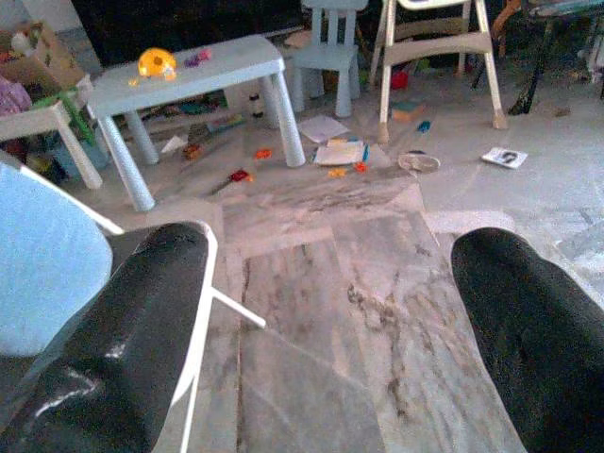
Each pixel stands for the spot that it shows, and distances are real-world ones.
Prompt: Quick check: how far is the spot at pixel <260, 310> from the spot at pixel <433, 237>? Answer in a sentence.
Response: The distance of the spot at pixel <260, 310> from the spot at pixel <433, 237> is about 59.3 centimeters.

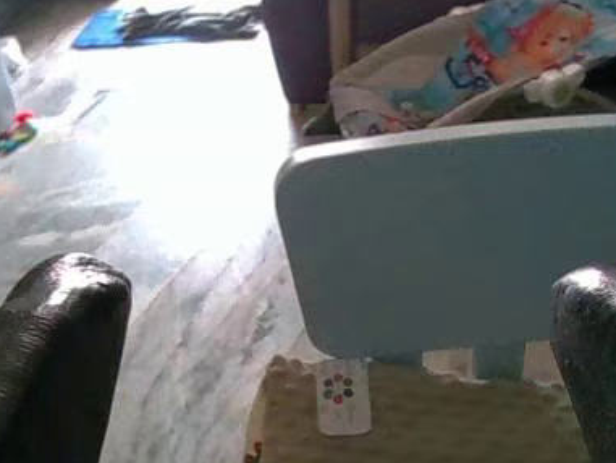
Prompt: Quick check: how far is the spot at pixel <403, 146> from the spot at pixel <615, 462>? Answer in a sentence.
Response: The distance of the spot at pixel <403, 146> from the spot at pixel <615, 462> is about 40.7 centimeters.

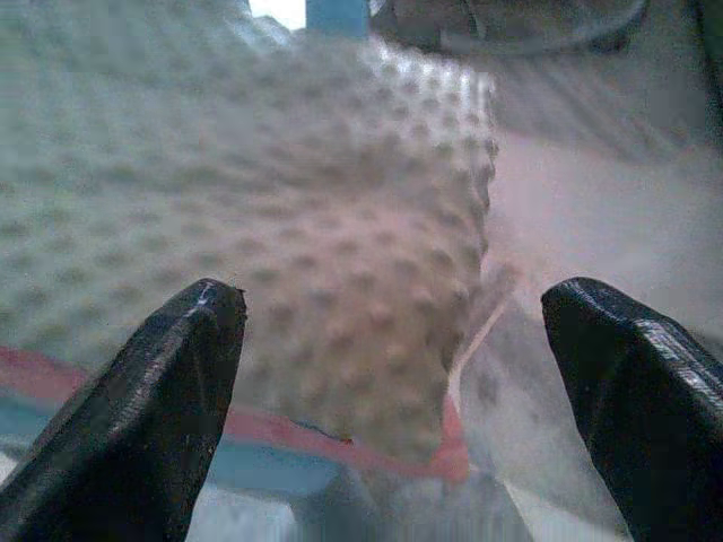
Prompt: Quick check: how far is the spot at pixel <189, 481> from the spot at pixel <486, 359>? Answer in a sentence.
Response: The distance of the spot at pixel <189, 481> from the spot at pixel <486, 359> is about 60.5 centimeters.

